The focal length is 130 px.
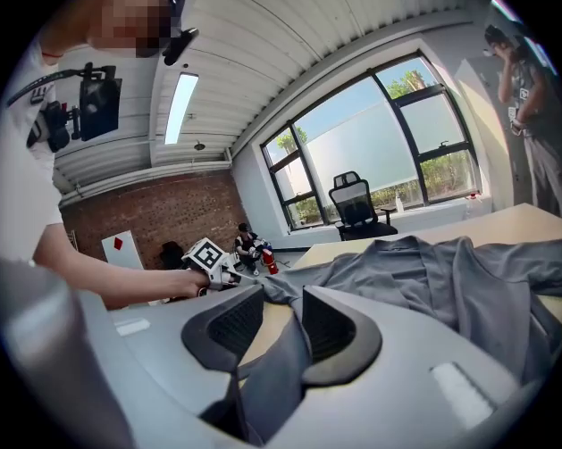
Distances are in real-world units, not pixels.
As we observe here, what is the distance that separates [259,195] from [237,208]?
2.715 ft

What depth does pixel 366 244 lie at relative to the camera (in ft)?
1.468

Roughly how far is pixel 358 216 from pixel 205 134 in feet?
9.673

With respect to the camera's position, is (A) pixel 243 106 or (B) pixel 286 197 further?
(B) pixel 286 197

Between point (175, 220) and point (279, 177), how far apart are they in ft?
7.805

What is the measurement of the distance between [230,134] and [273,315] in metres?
3.185

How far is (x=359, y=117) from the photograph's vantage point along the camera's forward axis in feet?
4.878

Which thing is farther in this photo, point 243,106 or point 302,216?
point 302,216

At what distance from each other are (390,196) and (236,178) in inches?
132.24

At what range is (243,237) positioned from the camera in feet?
7.175

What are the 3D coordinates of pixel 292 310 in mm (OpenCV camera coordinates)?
(27, 209, 295)

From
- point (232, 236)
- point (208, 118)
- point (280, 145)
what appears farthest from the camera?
point (232, 236)

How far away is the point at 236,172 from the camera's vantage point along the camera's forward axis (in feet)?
10.665

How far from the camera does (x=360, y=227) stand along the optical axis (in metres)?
1.502

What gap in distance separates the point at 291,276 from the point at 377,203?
2051 millimetres

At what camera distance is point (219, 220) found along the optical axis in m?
3.027

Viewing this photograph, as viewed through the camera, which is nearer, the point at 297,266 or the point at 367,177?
the point at 297,266

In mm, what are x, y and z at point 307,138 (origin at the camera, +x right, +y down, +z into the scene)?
(479, -1557, 2153)

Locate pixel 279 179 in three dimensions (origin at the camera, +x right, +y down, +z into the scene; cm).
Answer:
(-4.2, -98.5, 286.4)

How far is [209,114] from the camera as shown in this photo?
5.431 ft

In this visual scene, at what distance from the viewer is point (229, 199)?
3258 millimetres

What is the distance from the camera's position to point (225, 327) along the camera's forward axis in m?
0.069

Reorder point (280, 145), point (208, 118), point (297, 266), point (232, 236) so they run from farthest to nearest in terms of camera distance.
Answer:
point (232, 236)
point (280, 145)
point (208, 118)
point (297, 266)
